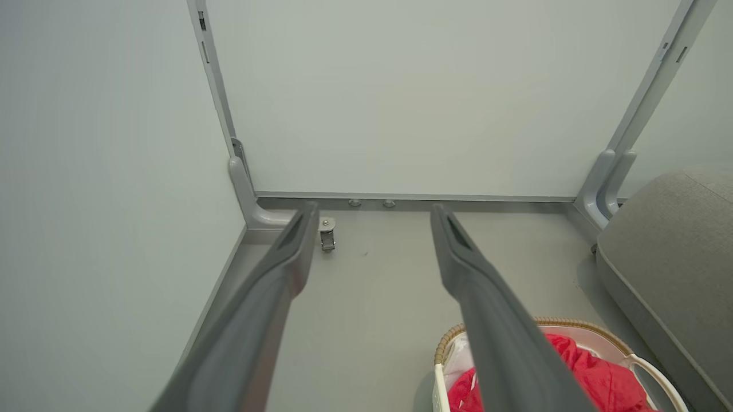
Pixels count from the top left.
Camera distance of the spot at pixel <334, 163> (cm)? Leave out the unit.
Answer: 66.8
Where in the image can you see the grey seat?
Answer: <676, 257>
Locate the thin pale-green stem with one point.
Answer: not in the image
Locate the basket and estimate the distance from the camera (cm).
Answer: <578, 323>, 39.5 centimetres
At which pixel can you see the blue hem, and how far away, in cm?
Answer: not in this picture
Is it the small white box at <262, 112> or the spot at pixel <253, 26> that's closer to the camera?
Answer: small white box not found
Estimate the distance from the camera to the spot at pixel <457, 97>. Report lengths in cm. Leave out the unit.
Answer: 59.0
